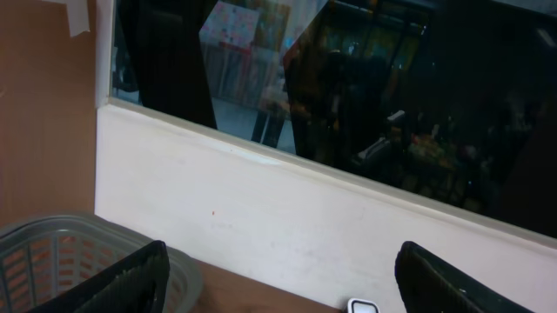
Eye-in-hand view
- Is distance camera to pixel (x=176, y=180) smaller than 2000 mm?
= Yes
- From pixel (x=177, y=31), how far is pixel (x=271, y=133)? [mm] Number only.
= 320
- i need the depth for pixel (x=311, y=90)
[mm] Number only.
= 644
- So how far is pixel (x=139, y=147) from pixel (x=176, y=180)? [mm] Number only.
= 123
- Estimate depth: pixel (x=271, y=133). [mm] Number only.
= 692
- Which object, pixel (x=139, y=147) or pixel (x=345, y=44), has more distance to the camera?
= pixel (x=139, y=147)
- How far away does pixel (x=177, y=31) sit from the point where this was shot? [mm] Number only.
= 646
